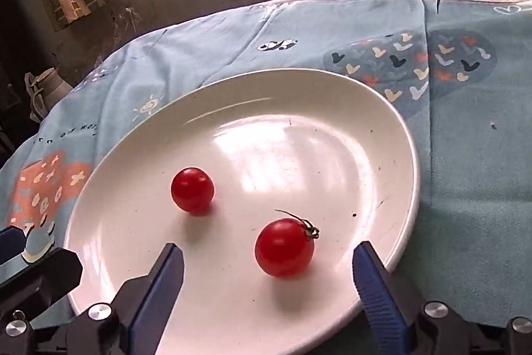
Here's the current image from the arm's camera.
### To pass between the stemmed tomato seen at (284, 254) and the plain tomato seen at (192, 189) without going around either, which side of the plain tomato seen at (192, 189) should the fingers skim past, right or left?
Right

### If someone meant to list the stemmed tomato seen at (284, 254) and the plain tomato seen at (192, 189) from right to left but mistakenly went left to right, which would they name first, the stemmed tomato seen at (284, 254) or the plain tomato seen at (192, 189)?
The plain tomato

